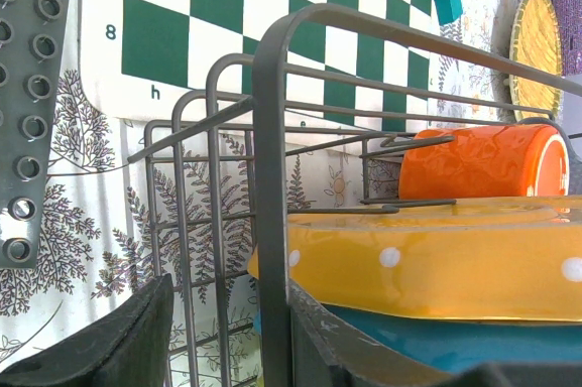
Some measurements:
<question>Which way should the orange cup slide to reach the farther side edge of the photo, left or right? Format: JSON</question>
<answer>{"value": "left"}</answer>
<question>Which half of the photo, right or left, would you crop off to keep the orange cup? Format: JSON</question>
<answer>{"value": "left"}</answer>
